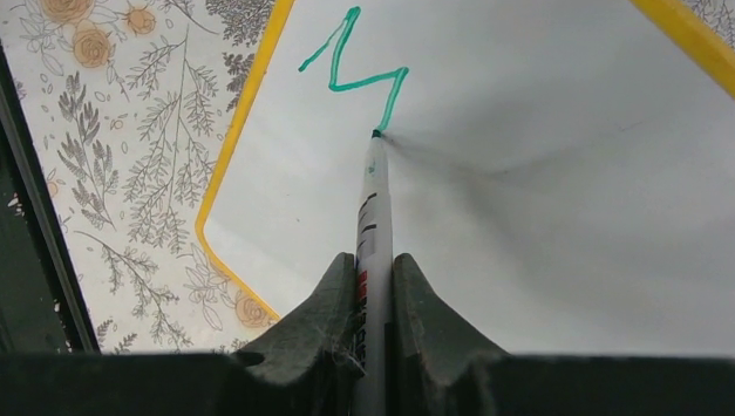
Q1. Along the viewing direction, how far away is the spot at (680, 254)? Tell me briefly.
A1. About 14.4 centimeters from the camera.

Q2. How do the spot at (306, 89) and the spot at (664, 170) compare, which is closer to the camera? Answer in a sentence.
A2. I'd say the spot at (664, 170).

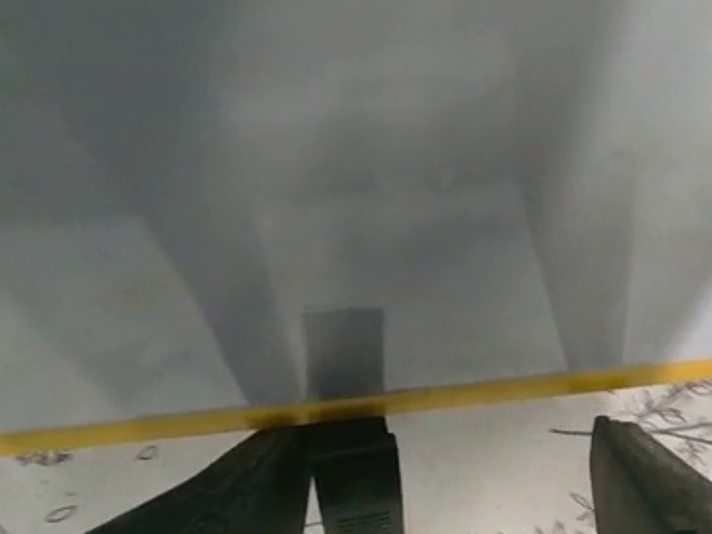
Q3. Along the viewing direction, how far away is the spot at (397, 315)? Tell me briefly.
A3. About 12.7 centimeters from the camera.

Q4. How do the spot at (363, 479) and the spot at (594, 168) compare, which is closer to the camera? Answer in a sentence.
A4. I'd say the spot at (594, 168).

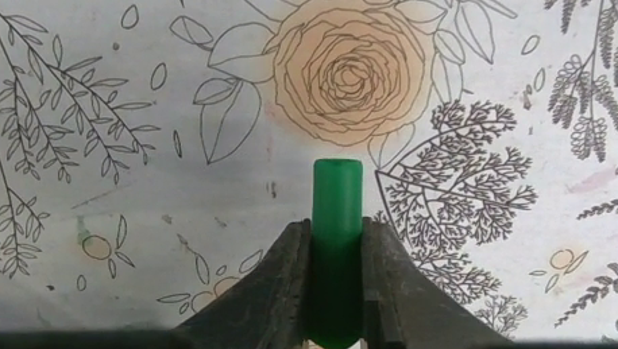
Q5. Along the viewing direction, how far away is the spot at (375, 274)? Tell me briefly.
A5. About 10.3 centimeters from the camera.

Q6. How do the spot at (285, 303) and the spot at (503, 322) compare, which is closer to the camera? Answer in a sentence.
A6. I'd say the spot at (285, 303).

